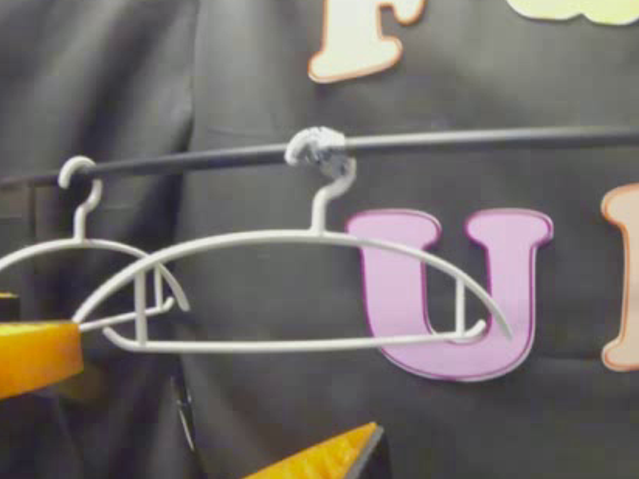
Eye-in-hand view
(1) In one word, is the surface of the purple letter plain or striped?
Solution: Plain
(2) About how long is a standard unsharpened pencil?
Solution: A standard unsharpened pencil is about 19 centimetres long.
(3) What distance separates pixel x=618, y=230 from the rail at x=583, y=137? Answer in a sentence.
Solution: Pixel x=618, y=230 and the rail at x=583, y=137 sit about 355 mm from each other.
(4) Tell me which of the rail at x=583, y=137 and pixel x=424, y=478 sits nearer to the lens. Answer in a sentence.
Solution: In this photo, of the rail at x=583, y=137 and pixel x=424, y=478, the one closer to the camera is the rail at x=583, y=137.
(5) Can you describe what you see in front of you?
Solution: Two white plastic hangers hang from a dark rail in front of a black fabric backdrop. Colourful cut-out letters, including a purple U, are on the backdrop. Orange gripper fingers show at the left and bottom edges of the view.
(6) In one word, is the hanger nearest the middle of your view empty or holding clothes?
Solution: Empty
